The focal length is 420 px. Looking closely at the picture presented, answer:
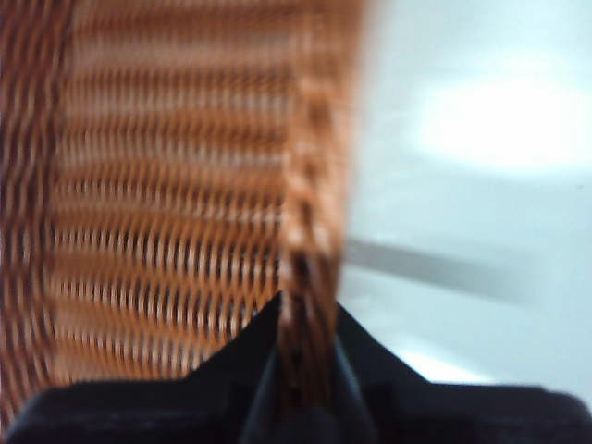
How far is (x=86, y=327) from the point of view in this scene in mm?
186

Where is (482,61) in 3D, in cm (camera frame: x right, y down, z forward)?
(5.6, -5.0, 13.2)

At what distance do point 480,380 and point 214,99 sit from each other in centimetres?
13.8

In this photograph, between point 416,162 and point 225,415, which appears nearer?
point 225,415

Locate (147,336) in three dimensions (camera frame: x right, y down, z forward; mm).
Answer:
(-64, 48, 173)

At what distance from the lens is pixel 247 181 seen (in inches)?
6.23

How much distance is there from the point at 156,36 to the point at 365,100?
0.090m

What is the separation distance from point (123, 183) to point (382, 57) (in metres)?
0.118

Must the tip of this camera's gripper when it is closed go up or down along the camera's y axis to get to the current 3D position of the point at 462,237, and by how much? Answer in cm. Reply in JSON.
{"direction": "up", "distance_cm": 2.4}

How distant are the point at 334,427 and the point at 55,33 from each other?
0.201 metres

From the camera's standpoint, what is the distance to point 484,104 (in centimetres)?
13.3

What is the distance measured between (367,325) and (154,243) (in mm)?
92

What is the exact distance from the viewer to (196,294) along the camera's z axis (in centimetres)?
16.6

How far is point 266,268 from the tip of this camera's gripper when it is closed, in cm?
3.9

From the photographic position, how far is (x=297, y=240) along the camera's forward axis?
10.0cm

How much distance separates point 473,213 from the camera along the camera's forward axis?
0.447 feet

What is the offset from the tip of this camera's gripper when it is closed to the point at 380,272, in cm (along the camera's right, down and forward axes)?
(2.7, -1.1, 2.6)

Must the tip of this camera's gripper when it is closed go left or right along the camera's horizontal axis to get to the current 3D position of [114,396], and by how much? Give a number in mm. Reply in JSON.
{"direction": "left", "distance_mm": 26}

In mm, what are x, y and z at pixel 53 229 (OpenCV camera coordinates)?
(-117, 4, 196)

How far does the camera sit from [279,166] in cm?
15.4

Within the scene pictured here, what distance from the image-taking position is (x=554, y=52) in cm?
12.4

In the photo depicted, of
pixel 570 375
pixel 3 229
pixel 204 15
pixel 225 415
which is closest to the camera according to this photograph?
pixel 225 415

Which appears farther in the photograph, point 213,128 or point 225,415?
point 213,128

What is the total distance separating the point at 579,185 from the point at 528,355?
0.180 feet

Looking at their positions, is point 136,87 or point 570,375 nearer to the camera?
point 570,375

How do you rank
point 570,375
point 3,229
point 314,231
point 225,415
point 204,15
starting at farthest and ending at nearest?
point 3,229, point 204,15, point 570,375, point 314,231, point 225,415

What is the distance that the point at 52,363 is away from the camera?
194 millimetres
